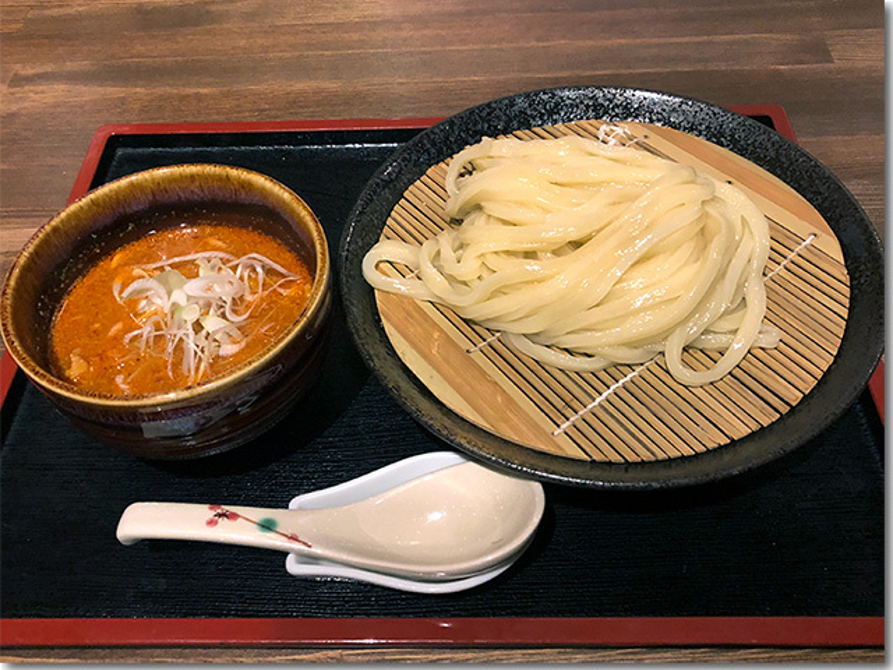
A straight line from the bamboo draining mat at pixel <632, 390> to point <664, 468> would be 4.3 centimetres long.
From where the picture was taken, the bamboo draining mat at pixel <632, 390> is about 42.1 centimetres away.
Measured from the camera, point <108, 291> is 45.0 centimetres away.
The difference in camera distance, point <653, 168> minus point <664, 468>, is 7.3 centimetres.
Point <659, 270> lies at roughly 43.8 centimetres from the camera.
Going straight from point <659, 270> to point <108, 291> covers 25.7 centimetres.
